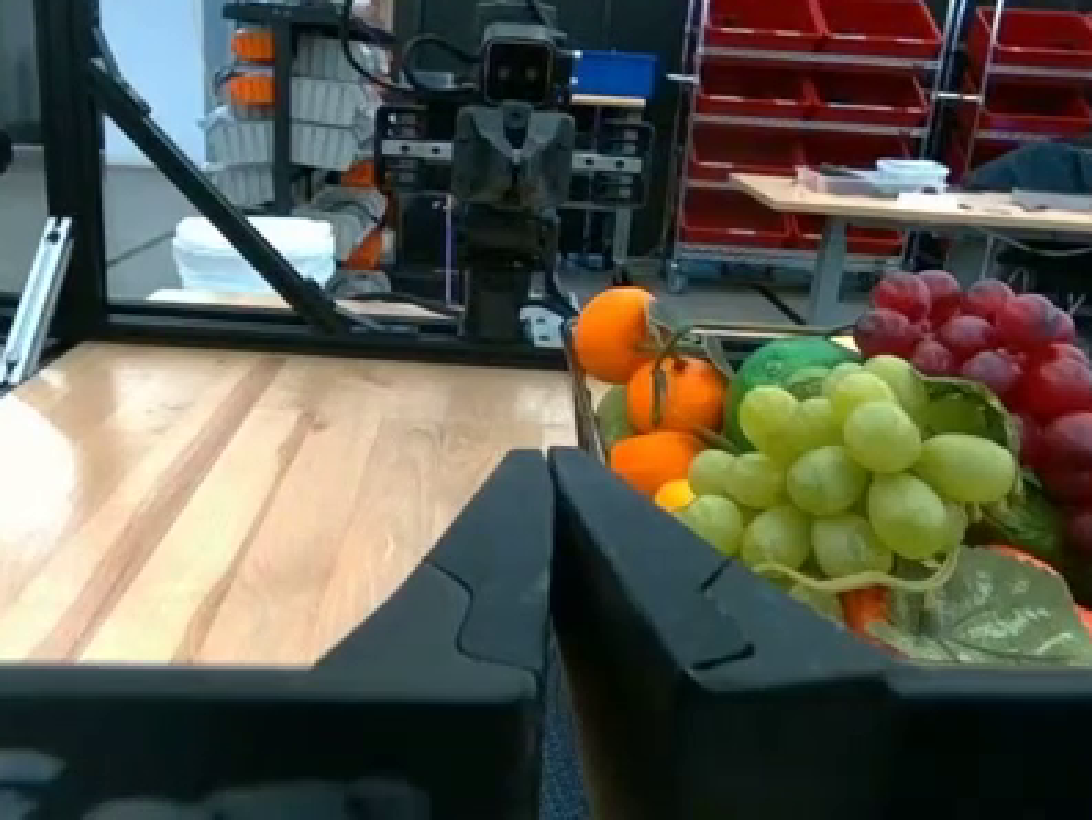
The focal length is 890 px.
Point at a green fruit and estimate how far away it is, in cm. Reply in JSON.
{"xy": [966, 466], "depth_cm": 22.3}
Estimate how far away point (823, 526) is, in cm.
23.4
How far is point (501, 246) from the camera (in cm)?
73.7
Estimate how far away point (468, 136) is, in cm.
56.5
